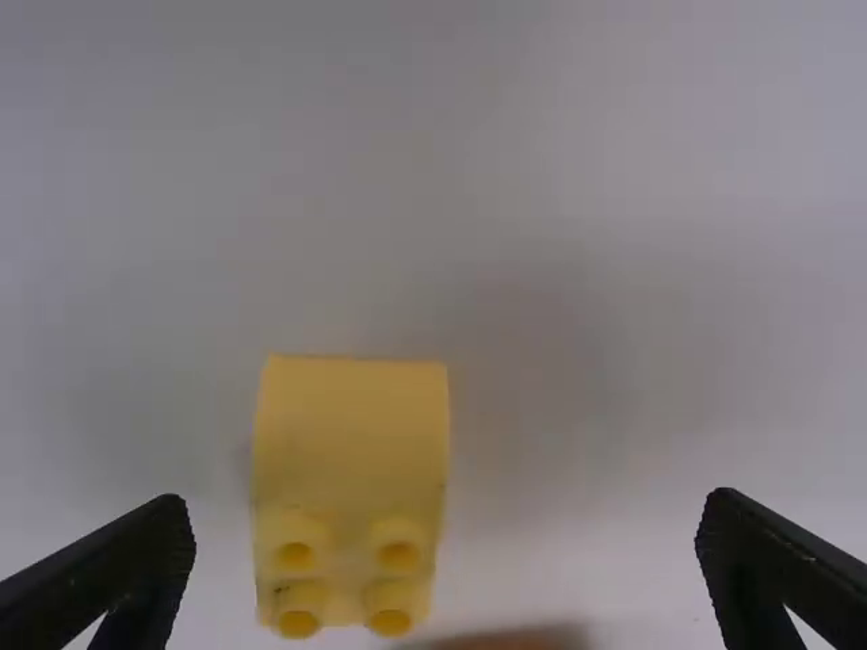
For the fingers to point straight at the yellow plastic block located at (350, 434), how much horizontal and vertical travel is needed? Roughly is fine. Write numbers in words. Fifteen millimetres to the left, then twenty-two millimetres up
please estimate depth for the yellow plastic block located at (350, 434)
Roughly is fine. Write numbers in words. Eighty-two millimetres
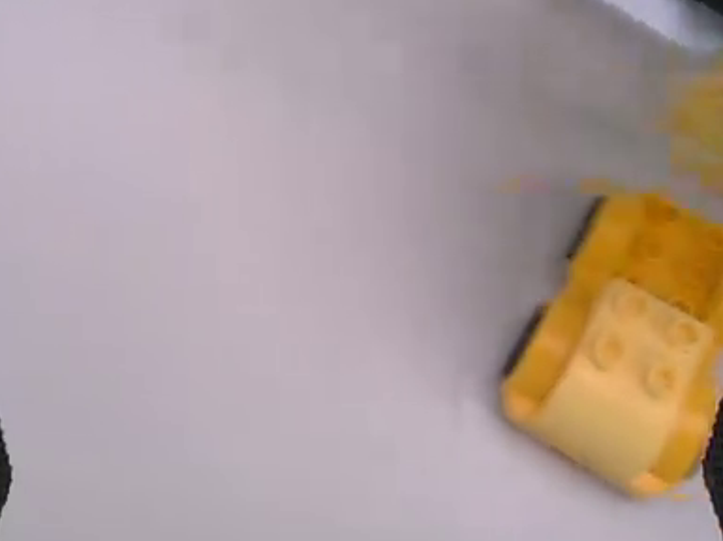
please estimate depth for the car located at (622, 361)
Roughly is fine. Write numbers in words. Two hundred six millimetres
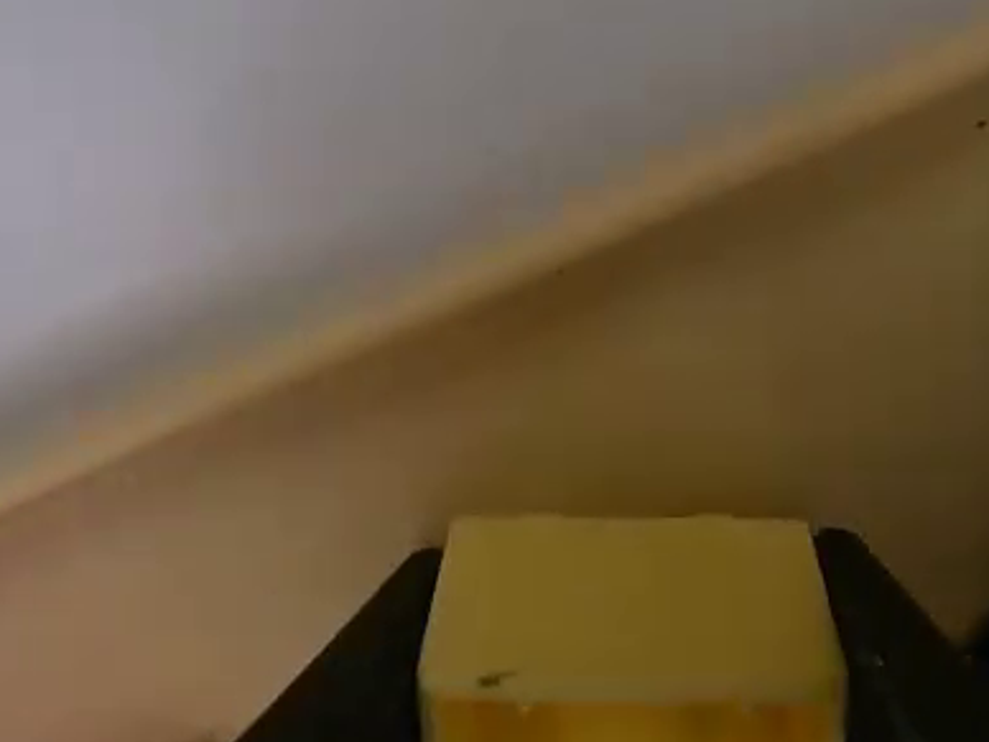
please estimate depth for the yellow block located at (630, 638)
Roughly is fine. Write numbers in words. Seventy-seven millimetres
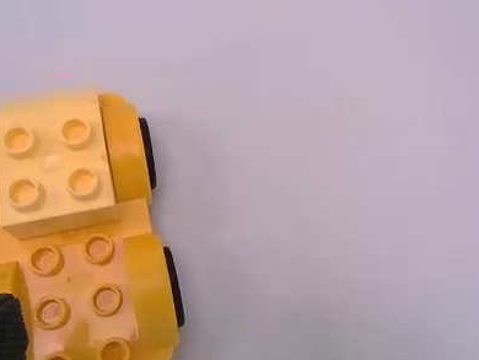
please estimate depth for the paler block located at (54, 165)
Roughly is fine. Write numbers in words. One hundred forty millimetres
